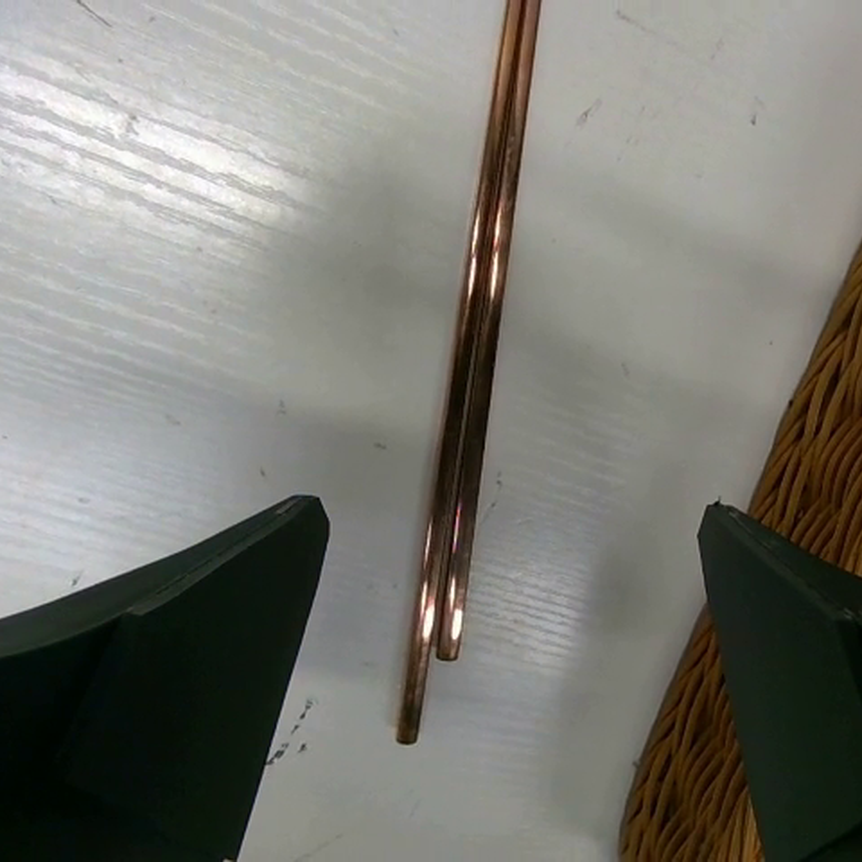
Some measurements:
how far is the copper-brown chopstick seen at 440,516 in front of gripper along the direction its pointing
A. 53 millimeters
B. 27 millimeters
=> B.
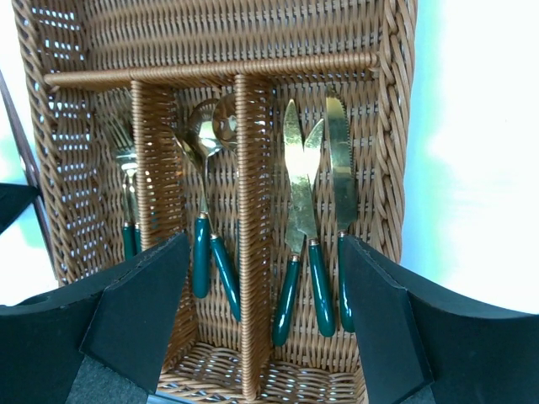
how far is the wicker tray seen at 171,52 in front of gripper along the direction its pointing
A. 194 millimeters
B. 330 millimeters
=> A.
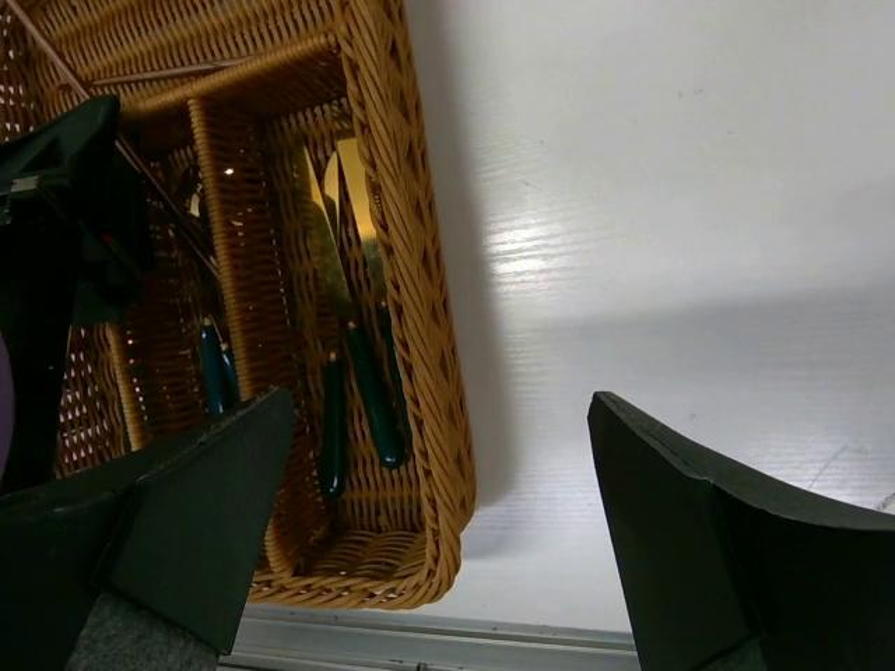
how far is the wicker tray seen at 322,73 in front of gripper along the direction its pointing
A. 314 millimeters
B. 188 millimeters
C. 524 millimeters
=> B.
